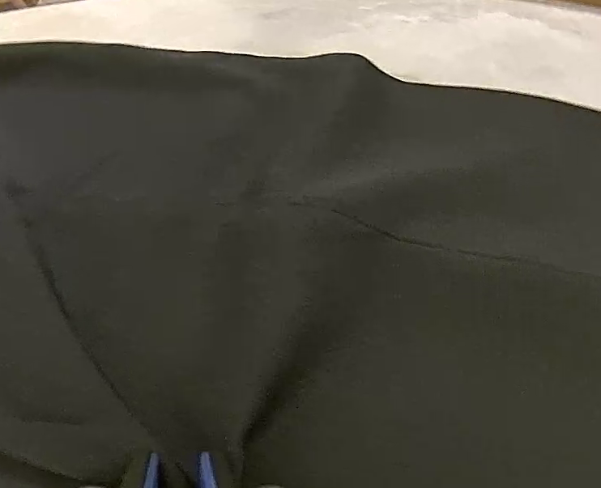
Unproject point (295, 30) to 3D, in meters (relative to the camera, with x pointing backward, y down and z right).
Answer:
(-0.409, -0.150, 0.001)

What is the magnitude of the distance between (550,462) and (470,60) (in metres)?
0.28

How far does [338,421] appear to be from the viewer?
0.522ft

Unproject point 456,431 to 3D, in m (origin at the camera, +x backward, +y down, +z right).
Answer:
(-0.154, 0.048, 0.043)

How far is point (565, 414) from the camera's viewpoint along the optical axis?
0.509ft

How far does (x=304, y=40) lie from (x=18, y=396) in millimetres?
309

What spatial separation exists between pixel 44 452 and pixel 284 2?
397 mm

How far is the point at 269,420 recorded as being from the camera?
16.1 cm

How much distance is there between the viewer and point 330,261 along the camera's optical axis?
0.21 m

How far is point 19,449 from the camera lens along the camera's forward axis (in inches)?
5.92

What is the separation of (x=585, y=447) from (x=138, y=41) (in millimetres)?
399

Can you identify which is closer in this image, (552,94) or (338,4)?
(552,94)

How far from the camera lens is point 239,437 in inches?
6.06

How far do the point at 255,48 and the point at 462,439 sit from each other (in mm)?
310

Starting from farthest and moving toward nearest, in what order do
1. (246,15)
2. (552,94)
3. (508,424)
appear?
(246,15), (552,94), (508,424)

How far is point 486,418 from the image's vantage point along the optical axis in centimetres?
15.6

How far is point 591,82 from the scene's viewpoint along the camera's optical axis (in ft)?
1.11

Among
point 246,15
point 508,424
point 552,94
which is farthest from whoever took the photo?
point 246,15

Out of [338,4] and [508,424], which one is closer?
[508,424]

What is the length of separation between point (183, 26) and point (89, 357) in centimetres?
33.3

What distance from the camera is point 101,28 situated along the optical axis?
1.515ft

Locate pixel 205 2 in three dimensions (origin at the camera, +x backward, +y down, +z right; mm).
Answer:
(-473, -202, -70)

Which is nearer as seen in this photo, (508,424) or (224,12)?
(508,424)
